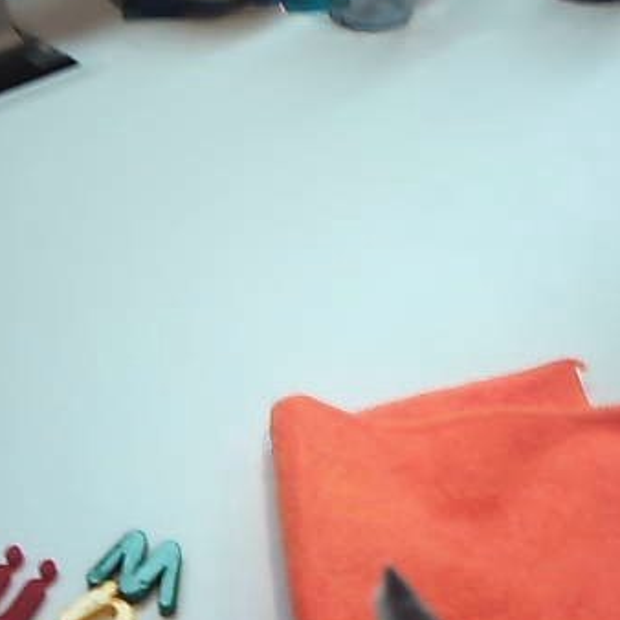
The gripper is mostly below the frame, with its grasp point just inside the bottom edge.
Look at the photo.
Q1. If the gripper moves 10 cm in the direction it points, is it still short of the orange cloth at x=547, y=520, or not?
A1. Yes

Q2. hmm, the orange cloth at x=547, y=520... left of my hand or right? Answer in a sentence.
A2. Horizontally, the orange cloth at x=547, y=520 is offset from the gripper to the right.

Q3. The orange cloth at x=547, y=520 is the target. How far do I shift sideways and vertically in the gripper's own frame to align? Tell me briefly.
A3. It's 10.6 cm right and 13.4 cm down.

